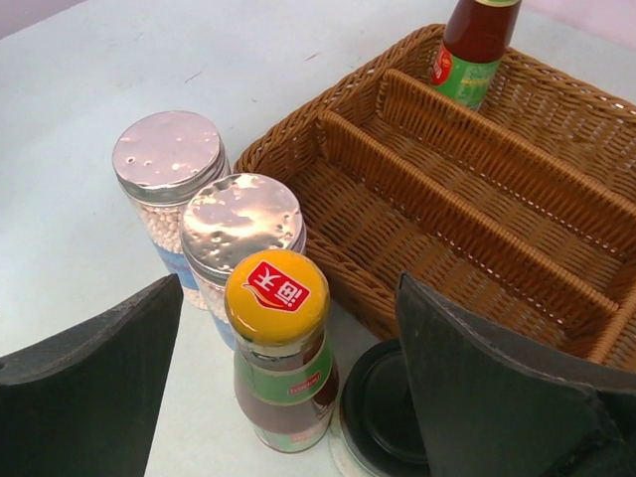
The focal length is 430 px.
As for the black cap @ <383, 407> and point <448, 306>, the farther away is the black cap @ <383, 407>.
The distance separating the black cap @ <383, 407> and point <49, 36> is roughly 60.1 centimetres.
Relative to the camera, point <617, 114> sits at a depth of 37.7 centimetres.
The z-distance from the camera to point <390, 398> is 19.3 centimetres.
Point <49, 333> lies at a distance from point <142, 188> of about 18.8 centimetres.
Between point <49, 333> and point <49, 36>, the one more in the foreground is point <49, 333>.
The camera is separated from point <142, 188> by 20.6 centimetres.
